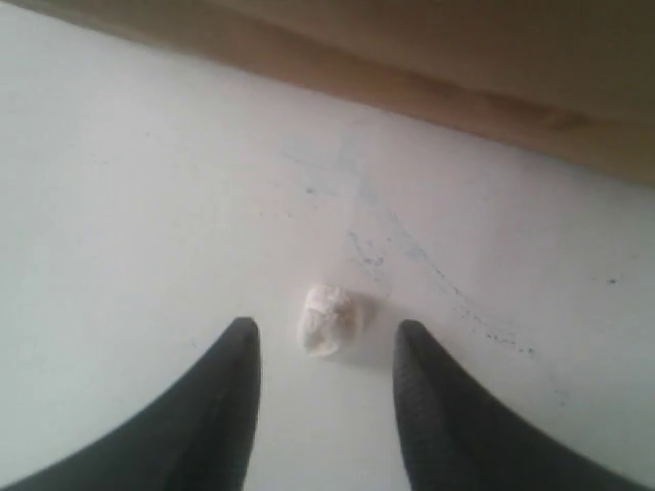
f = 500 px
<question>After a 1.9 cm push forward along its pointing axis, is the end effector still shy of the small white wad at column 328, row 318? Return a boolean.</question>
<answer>True</answer>
